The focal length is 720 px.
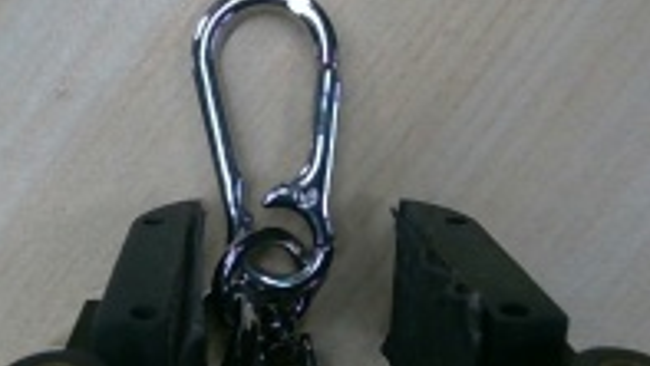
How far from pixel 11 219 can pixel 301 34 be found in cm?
5.3

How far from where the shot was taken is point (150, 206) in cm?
10.8

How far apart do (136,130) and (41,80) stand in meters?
0.016

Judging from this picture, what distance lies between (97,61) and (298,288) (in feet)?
0.151

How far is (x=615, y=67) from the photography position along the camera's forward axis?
112 millimetres

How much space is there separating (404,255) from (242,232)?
2.1 cm

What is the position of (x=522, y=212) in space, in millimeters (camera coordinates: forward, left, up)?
(112, -30, -5)

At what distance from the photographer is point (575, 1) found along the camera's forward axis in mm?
111

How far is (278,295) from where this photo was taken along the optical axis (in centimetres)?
9.3

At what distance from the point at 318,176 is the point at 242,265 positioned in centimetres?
2.1

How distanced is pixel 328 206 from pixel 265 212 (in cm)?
1.1

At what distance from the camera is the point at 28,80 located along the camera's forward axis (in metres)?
0.105

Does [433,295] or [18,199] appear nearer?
[433,295]

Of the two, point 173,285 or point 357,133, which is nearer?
point 173,285

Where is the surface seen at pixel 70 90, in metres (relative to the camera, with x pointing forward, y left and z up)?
(0.105, 0.039, 0.014)

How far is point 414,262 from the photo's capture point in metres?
0.086

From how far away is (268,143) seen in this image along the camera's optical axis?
109 mm

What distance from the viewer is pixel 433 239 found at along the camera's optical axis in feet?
0.275

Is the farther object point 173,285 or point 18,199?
point 18,199

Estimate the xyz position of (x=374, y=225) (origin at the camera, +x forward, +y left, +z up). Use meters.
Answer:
(0.110, -0.007, -0.007)

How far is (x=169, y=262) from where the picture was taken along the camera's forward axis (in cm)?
7.8
